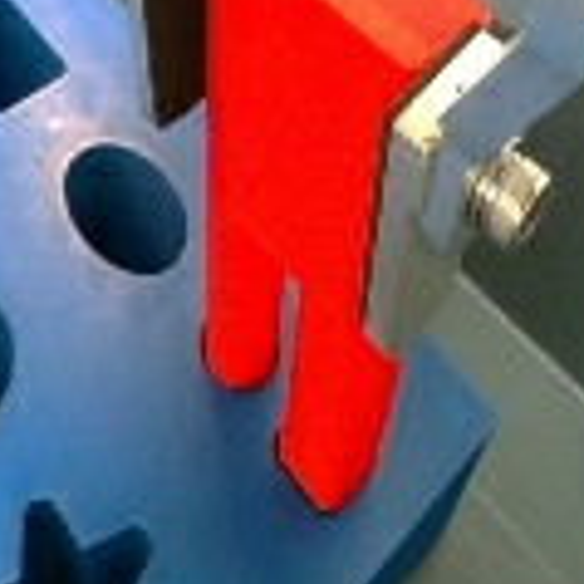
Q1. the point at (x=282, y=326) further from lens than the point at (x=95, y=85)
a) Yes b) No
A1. b) No

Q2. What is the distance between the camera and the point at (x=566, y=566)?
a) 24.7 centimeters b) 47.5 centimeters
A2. a) 24.7 centimeters

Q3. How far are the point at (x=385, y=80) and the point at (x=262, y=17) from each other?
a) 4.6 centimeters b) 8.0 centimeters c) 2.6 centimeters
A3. c) 2.6 centimeters

